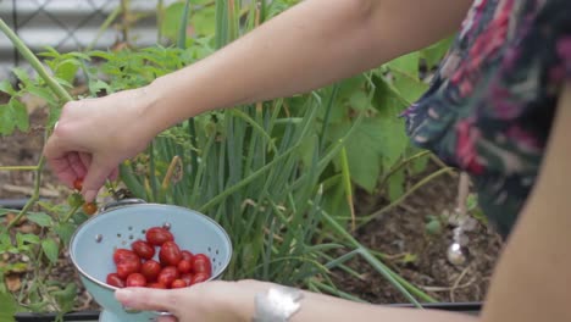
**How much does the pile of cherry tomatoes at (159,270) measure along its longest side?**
0.10 m.

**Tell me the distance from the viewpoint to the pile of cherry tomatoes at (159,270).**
1.42 m.

